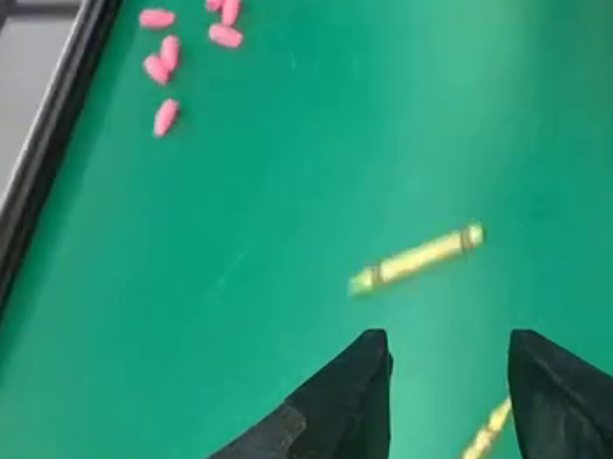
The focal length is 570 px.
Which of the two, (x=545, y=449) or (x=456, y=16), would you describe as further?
(x=456, y=16)

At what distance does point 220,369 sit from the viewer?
0.384 metres

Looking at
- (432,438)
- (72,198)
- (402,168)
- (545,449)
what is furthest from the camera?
(72,198)

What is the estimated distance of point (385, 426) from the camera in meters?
0.092

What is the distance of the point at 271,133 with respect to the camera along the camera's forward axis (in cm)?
44.1

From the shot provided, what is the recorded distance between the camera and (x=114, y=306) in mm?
430

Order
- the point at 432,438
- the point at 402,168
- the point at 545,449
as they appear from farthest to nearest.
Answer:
the point at 402,168 → the point at 432,438 → the point at 545,449

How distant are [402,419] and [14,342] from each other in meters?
0.294

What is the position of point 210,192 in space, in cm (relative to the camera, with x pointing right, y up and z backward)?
(-6.9, 2.7, -43.9)

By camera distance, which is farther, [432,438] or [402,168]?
[402,168]

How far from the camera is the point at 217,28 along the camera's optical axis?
1.588 ft

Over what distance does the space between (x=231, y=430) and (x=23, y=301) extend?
0.660ft

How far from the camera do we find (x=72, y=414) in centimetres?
40.8

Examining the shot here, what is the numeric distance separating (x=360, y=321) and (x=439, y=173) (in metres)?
0.115

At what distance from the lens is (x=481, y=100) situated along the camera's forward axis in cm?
39.2

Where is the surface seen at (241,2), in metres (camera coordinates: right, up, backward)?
(-0.052, 0.190, -0.498)

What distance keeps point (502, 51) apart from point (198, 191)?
24.7 cm

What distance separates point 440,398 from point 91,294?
10.50 inches

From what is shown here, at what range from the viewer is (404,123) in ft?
1.331

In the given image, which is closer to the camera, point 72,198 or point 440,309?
point 440,309

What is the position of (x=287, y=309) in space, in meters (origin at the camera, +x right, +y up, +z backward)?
(-0.012, -0.054, -0.384)

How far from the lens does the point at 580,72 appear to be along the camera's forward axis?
374mm

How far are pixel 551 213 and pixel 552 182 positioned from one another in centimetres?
2.2
